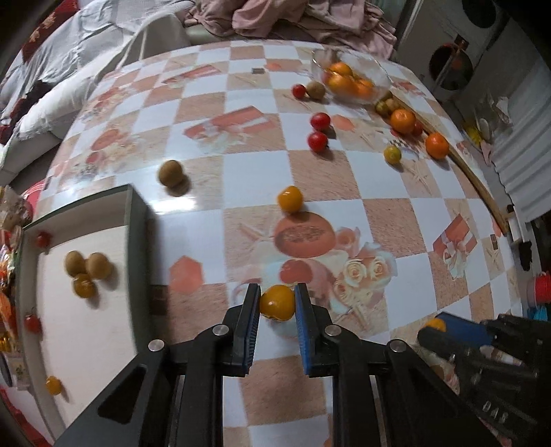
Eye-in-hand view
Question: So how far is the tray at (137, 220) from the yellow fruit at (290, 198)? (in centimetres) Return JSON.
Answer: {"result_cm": 13.2}

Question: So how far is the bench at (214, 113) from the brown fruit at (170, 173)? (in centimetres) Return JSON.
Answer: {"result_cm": 11.1}

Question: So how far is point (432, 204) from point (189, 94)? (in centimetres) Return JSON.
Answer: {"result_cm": 35.8}

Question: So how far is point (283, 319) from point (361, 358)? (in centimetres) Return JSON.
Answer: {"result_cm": 6.1}

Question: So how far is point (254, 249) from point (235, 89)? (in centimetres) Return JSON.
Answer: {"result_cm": 23.4}

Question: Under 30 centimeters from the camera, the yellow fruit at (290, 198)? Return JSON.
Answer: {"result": true}

